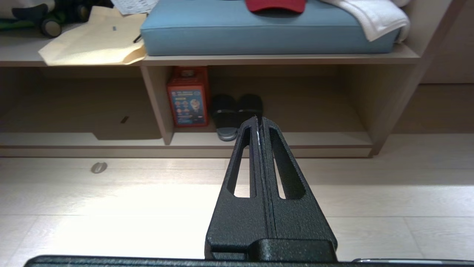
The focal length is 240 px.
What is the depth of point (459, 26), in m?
1.117
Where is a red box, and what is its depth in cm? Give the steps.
Pixel: (186, 87)
Edges: (185, 73), (189, 126)
Apparent size = sqrt((189 - 185)**2 + (126 - 73)**2) = 53 px
Actual size ~ 20.8 cm
Depth = focal length * actual size / apparent size = 240 * 20.8 / 53 = 94.2 cm
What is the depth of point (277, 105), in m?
1.102
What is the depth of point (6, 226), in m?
0.770
